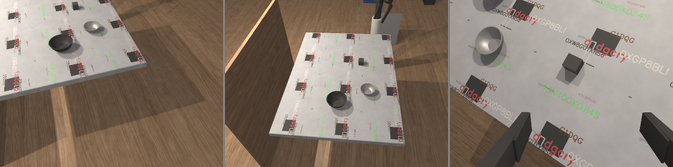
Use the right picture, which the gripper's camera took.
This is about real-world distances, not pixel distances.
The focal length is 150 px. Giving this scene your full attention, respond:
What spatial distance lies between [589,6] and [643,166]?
420 mm

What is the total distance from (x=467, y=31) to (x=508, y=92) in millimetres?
268

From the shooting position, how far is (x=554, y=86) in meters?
0.398

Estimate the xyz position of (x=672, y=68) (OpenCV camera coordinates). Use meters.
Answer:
(0.256, -0.035, 0.334)

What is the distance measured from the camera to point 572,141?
0.359 metres

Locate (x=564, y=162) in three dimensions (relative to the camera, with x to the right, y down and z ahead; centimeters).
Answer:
(0.9, 18.6, 35.4)

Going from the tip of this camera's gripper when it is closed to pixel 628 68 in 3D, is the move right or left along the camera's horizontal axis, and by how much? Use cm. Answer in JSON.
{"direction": "right", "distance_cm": 14.6}

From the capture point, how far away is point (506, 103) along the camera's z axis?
16.66 inches

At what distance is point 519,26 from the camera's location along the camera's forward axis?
18.27 inches

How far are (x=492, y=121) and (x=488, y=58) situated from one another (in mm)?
773

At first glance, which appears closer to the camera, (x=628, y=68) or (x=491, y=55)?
(x=628, y=68)

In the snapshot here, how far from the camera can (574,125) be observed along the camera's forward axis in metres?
0.365

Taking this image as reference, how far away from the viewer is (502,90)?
435 millimetres

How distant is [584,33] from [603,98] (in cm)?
18.3

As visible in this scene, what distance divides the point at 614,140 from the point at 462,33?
0.565 m

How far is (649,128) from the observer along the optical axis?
3.69 inches

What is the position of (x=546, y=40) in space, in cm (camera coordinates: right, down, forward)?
(-4.2, -12.2, 43.2)

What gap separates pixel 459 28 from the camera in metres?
0.523

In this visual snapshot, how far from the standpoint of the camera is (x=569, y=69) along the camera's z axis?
371mm

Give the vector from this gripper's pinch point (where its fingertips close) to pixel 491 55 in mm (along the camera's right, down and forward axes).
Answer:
(-229, -111, 361)

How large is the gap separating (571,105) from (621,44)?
0.201 meters
